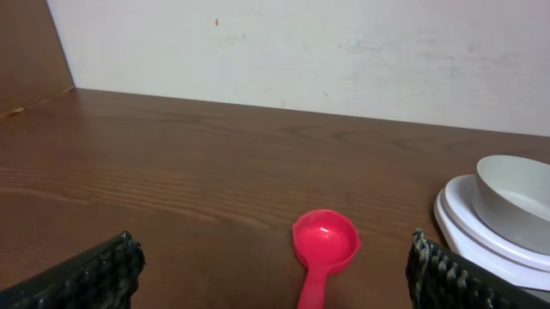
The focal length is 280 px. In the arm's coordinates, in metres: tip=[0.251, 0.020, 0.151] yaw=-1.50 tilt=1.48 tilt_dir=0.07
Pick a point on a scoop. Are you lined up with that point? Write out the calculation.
Scoop: pixel (327, 244)
Spot straight below the gripper: below the picture
Gap right in the picture: about 0.063 m
Gap up in the picture: about 0.141 m
Picture right, in the arm's axes = (cos(yaw), sin(yaw)) = (cos(-1.50), sin(-1.50)) = (0.071, -0.997)
Picture up, in the arm's axes = (-sin(yaw), cos(yaw)) = (0.997, 0.071)
Move = gap right * picture right + gap up * picture up = 0.063 * (0.071, -0.997) + 0.141 * (0.997, 0.071) = (0.145, -0.053) m
Target = tip + move = (0.251, 0.020) + (0.145, -0.053) = (0.396, -0.033) m
Distance to move = sqrt(0.145^2 + (-0.053)^2) = 0.154 m
Lined up (within 0.02 m)? 0.154 >= 0.02, so no
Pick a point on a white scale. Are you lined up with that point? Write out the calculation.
White scale: pixel (520, 265)
Spot straight below the gripper: below the picture
Gap right in the picture: about 0.243 m
Gap up in the picture: about 0.110 m
Picture right, in the arm's axes = (cos(yaw), sin(yaw)) = (cos(-1.50), sin(-1.50)) = (0.071, -0.997)
Picture up, in the arm's axes = (-sin(yaw), cos(yaw)) = (0.997, 0.071)
Move = gap right * picture right + gap up * picture up = 0.243 * (0.071, -0.997) + 0.110 * (0.997, 0.071) = (0.127, -0.234) m
Target = tip + move = (0.251, 0.020) + (0.127, -0.234) = (0.378, -0.214) m
Distance to move = sqrt(0.127^2 + (-0.234)^2) = 0.266 m
Lined up (within 0.02 m)? 0.266 >= 0.02, so no
